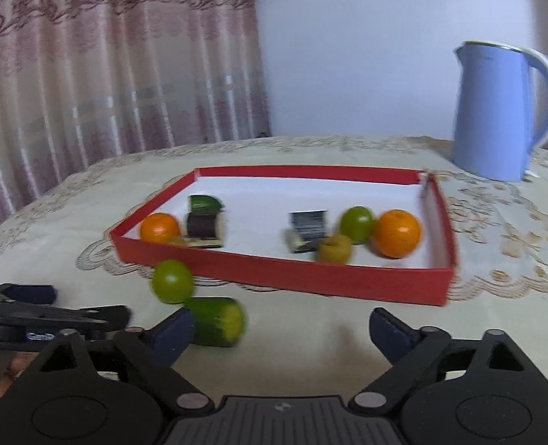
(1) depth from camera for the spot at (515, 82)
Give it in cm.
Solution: 31.7 cm.
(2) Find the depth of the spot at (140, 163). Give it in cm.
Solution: 63.8 cm.
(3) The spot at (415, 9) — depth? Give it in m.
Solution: 0.777 m.
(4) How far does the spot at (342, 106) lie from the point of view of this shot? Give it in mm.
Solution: 1139 mm.
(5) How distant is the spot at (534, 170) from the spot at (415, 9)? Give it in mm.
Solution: 740 mm.
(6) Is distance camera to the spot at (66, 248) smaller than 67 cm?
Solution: Yes.
